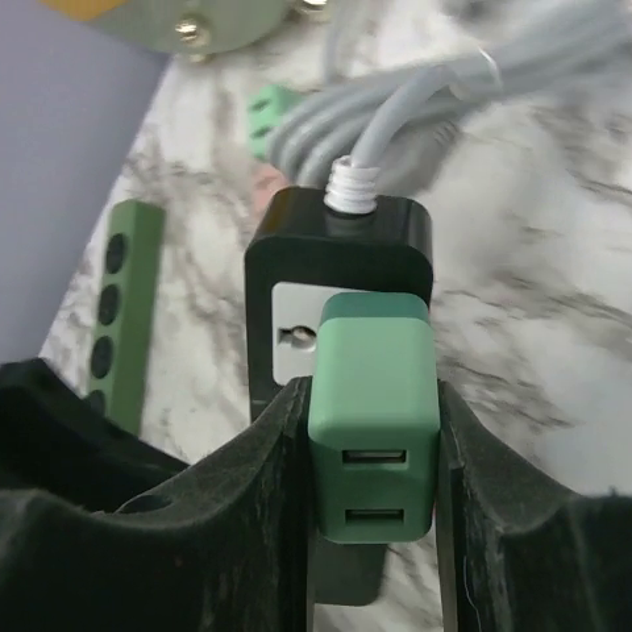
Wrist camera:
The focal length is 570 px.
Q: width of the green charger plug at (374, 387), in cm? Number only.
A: 2.6
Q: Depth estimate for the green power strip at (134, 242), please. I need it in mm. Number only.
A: 480
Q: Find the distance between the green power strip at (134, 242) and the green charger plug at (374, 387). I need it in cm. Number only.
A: 43.2
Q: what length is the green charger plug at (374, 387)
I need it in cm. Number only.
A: 5.8
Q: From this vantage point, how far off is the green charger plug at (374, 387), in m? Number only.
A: 0.116
